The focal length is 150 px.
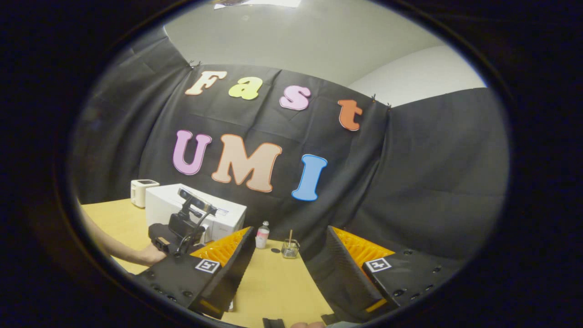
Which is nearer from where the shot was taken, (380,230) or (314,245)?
(380,230)

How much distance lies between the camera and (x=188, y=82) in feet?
2.426

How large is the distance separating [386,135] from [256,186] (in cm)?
95.8

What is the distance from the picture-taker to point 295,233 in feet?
2.660

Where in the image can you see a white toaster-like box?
(141, 192)

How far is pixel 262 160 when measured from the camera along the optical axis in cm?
80.1

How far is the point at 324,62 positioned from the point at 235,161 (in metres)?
1.899

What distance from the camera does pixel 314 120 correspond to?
86.7cm

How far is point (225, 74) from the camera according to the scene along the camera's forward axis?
2.616 feet

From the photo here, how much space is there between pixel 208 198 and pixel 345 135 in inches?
36.19

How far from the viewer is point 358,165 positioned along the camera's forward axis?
2.782 feet

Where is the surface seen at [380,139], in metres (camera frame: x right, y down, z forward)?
(0.611, -0.220, 0.866)

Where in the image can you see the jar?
(289, 248)

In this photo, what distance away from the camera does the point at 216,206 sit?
565mm

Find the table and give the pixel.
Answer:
[277,283]

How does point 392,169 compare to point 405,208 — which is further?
point 392,169

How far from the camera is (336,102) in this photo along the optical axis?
2.965ft

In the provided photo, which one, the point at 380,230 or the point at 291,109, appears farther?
the point at 291,109

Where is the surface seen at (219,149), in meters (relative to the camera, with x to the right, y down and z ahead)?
(-0.427, -0.115, 0.771)

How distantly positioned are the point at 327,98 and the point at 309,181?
2.183 ft

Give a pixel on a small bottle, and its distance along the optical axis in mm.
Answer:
(261,235), 653 mm
